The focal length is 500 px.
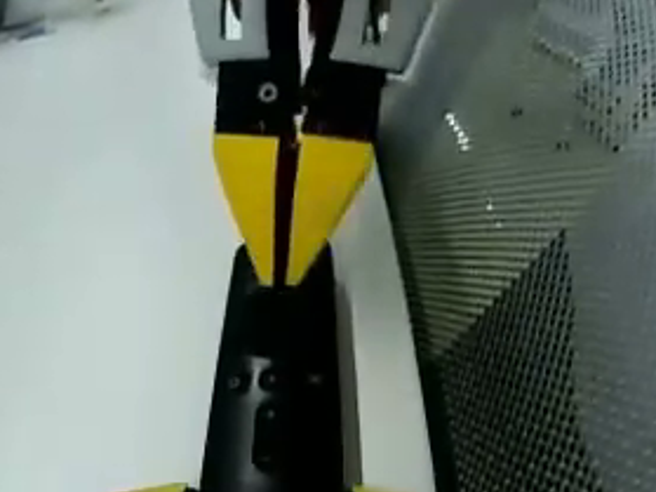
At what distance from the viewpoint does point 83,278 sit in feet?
0.61

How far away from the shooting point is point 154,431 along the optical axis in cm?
13.9

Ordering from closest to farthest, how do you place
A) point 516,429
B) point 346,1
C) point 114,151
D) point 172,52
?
point 346,1 → point 516,429 → point 114,151 → point 172,52

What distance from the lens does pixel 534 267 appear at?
0.599 ft

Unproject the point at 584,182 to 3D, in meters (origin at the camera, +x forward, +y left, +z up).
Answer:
(0.172, -0.099, 0.024)

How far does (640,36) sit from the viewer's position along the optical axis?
0.16 m

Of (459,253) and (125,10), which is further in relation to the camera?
(125,10)

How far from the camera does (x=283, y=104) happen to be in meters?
0.14

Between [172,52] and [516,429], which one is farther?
[172,52]

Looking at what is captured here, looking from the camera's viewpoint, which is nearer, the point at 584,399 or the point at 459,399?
the point at 584,399

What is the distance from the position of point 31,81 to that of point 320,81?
14.21 inches

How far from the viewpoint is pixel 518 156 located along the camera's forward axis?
203 mm

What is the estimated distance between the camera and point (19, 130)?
290 millimetres

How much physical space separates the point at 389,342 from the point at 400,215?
9.9 cm

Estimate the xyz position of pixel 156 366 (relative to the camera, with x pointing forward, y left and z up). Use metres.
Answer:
(0.158, 0.057, -0.041)

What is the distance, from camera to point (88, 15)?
0.55 m

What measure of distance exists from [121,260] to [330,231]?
0.336ft

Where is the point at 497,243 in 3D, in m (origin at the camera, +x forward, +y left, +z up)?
(0.201, -0.071, 0.001)

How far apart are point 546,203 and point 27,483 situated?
0.21 metres

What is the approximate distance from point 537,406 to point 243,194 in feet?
0.41

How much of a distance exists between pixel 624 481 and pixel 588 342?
49 millimetres

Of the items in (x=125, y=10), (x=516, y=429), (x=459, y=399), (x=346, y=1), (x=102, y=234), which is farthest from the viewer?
(x=125, y=10)

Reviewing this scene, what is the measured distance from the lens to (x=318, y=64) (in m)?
0.14
